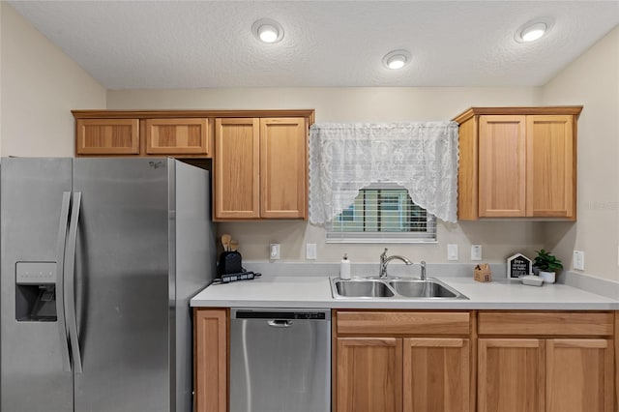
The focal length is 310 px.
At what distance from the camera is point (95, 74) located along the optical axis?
7.76 feet

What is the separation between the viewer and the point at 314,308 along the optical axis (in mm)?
1829

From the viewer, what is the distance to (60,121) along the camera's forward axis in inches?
81.7

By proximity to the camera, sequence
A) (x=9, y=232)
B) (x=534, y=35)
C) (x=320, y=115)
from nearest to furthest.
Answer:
(x=9, y=232) < (x=534, y=35) < (x=320, y=115)

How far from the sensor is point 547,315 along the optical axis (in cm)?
178

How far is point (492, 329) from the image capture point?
1799 millimetres

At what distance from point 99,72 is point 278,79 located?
1346mm

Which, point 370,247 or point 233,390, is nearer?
point 233,390

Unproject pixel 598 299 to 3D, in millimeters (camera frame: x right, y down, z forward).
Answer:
(1713, 554, 1828)

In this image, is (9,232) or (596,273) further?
(596,273)

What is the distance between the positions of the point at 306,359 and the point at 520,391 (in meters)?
1.25

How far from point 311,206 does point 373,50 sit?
47.7 inches

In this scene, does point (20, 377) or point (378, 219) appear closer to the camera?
point (20, 377)

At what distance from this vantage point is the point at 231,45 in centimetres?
204

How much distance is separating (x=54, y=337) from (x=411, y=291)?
88.7 inches

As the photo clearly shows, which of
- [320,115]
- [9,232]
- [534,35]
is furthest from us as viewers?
[320,115]

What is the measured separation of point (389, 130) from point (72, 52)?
2.32 metres

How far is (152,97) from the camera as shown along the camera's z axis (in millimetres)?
2564

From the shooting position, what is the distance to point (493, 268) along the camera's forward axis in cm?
247

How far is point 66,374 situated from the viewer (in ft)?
5.25

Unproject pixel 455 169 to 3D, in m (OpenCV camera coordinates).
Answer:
(1.15, -0.29, 2.43)

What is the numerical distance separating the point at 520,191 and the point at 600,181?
43 centimetres

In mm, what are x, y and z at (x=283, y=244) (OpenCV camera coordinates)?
(-212, 316, 2545)
